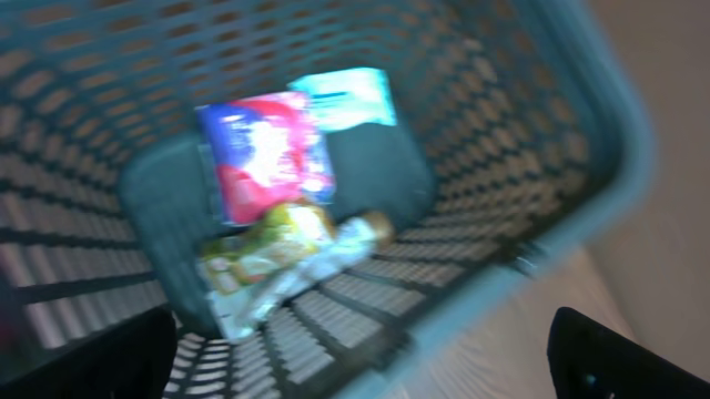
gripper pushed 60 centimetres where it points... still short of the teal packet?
no
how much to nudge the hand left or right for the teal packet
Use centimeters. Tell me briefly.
Roughly 0.9 centimetres left for the teal packet.
